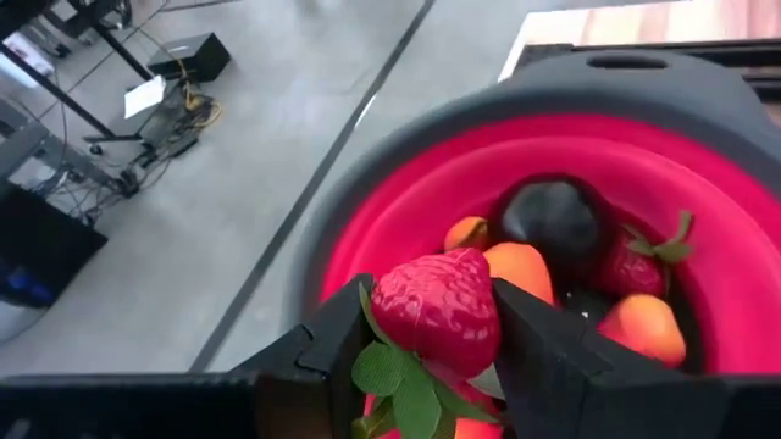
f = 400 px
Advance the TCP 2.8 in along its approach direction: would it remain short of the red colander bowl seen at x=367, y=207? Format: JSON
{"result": true}
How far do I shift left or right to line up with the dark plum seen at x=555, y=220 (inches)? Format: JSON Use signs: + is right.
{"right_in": 2.4}
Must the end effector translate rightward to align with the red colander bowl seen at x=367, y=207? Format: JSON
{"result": false}
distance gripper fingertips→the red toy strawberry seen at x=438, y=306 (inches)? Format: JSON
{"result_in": 1.0}
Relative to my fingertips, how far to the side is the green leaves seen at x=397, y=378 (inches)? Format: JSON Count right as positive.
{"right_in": -0.4}
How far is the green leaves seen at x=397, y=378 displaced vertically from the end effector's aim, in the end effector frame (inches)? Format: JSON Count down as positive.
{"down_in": 0.2}
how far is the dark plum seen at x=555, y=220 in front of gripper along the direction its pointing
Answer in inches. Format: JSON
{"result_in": 2.6}
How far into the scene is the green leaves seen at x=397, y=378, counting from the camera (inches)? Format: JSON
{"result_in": 3.3}
